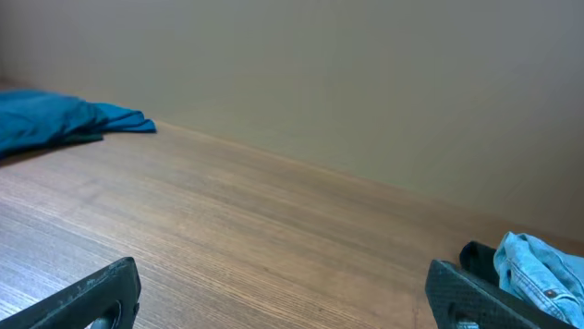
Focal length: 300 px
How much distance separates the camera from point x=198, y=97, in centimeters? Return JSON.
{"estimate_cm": 67.7}
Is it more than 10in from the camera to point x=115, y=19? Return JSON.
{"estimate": true}
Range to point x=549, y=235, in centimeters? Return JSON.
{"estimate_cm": 54.2}
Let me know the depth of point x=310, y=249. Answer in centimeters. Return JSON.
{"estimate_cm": 39.8}
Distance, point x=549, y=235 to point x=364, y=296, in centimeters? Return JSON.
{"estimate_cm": 43.4}
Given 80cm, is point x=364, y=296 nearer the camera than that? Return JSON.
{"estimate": true}
